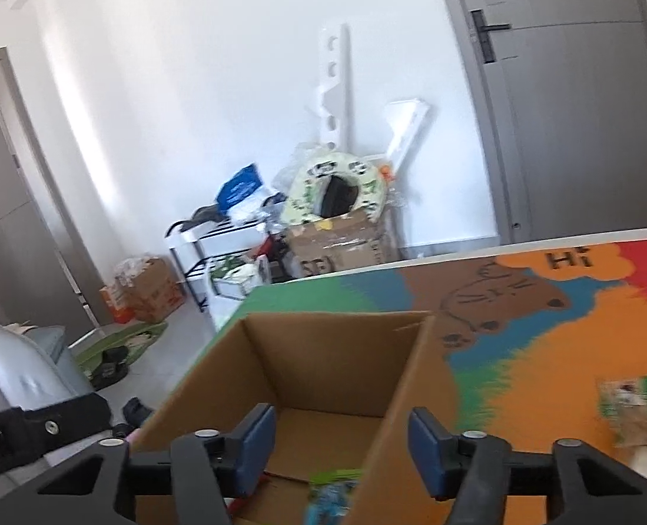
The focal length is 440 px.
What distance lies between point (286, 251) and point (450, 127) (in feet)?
3.118

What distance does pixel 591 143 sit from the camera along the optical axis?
159.5 centimetres

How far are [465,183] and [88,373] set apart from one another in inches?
84.97

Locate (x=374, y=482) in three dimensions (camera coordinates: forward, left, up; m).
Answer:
(0.170, -0.021, -0.093)

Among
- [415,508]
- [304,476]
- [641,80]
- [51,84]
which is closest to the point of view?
[415,508]

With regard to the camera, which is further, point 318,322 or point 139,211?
point 139,211

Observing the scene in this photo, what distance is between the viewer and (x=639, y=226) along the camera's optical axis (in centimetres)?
166.4

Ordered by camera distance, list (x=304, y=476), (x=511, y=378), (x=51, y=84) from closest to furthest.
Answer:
1. (x=304, y=476)
2. (x=511, y=378)
3. (x=51, y=84)

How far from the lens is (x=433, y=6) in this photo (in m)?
1.547

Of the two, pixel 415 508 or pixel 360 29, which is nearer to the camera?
pixel 415 508

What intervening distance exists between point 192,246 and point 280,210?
75.7cm

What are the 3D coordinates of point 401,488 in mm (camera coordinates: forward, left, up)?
(190, -38, -108)

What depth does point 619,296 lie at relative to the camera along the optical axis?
1.200 ft

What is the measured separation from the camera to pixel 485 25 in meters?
1.522

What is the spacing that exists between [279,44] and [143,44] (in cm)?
77.7

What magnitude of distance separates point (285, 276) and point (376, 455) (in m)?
1.990

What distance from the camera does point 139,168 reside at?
234.7cm

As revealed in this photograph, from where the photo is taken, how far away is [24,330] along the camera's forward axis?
1.564m

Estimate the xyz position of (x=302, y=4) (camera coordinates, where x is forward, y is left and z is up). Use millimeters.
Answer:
(1692, 100, 1136)

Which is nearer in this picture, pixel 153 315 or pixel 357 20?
pixel 357 20

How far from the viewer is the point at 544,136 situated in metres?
1.656

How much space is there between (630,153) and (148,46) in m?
2.351

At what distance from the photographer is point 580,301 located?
38.1cm
